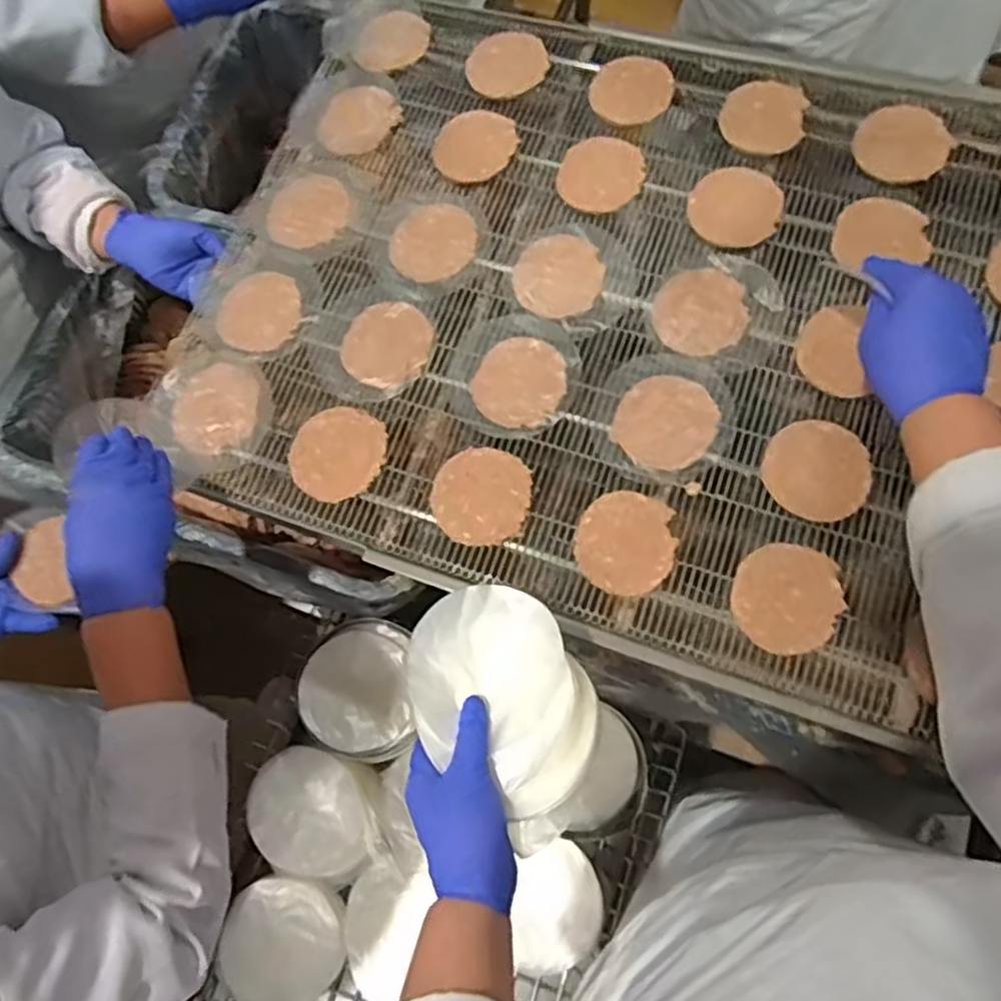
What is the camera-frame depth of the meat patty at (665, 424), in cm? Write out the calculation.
Edges: (610, 424), (720, 424)
Physical size across the view ≈ 9.6 cm
Size in the image = 720 - 610 = 110 px
Focal length ≈ 730 px
Depth = focal length * physical size / size in the image = 730 * 9.6 / 110 = 63.7 cm
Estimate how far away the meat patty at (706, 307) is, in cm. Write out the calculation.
Edges: (650, 312), (749, 312)
Physical size across the view ≈ 9.0 cm
Size in the image = 749 - 650 = 99 px
Depth = focal length * physical size / size in the image = 730 * 9.0 / 99 = 66.4 cm
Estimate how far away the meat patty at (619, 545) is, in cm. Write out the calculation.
Edges: (624, 490), (624, 598)
Physical size across the view ≈ 9.0 cm
Size in the image = 598 - 490 = 108 px
Depth = focal length * physical size / size in the image = 730 * 9.0 / 108 = 60.8 cm
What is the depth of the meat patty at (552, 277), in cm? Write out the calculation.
Edges: (511, 277), (605, 277)
Physical size across the view ≈ 9.0 cm
Size in the image = 605 - 511 = 94 px
Depth = focal length * physical size / size in the image = 730 * 9.0 / 94 = 69.9 cm
